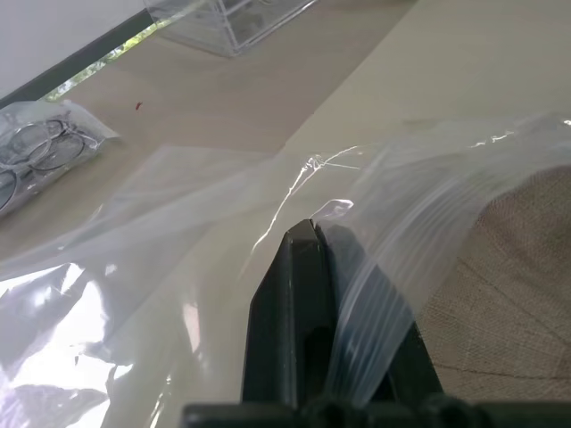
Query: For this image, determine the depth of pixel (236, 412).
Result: 4.5 centimetres
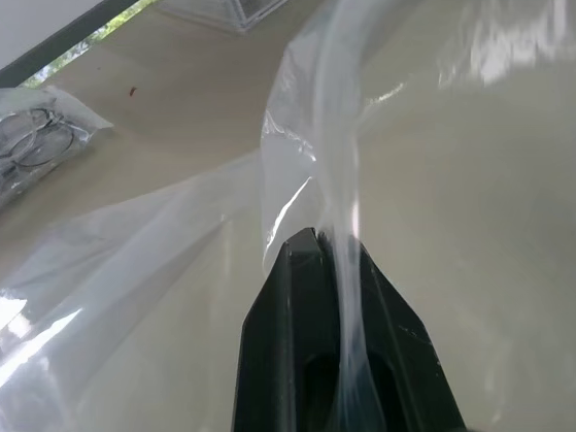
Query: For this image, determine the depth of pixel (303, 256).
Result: 7.7 centimetres
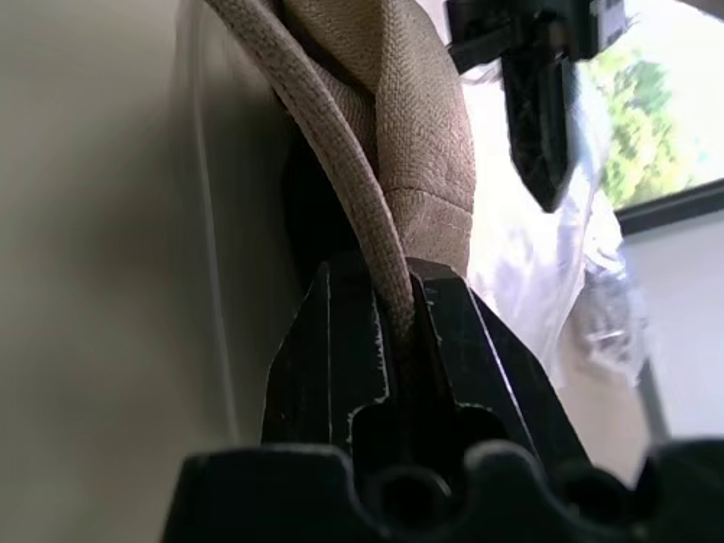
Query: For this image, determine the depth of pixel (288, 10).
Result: 13.5 centimetres
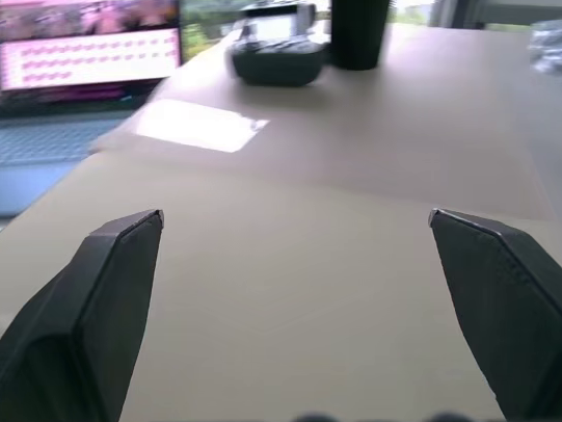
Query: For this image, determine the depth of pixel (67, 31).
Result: 72.9 centimetres
